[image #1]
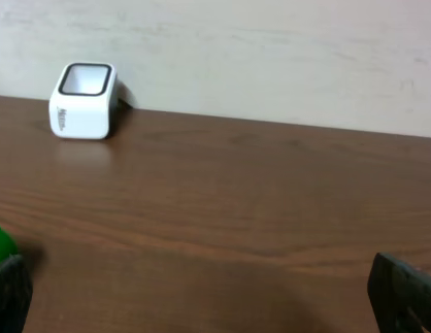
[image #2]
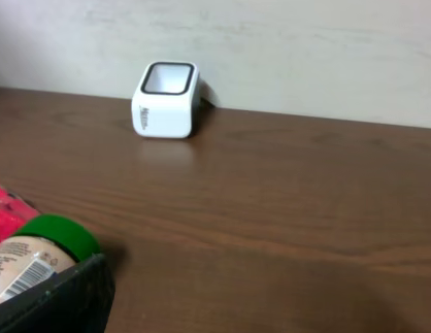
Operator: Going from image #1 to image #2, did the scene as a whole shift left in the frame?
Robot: no
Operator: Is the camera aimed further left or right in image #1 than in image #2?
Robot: right
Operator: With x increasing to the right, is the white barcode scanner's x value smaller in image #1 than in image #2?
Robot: yes
